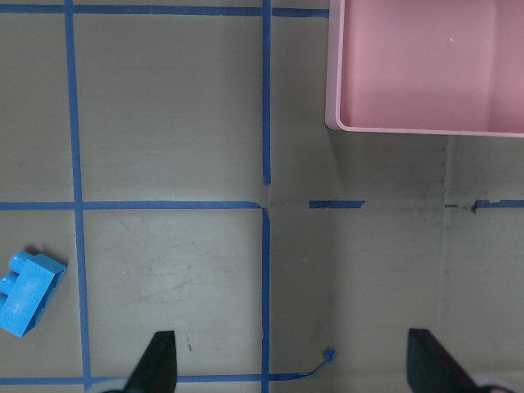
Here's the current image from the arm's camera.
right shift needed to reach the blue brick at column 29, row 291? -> No
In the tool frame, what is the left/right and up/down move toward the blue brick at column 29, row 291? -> Left by 304 mm, then down by 92 mm
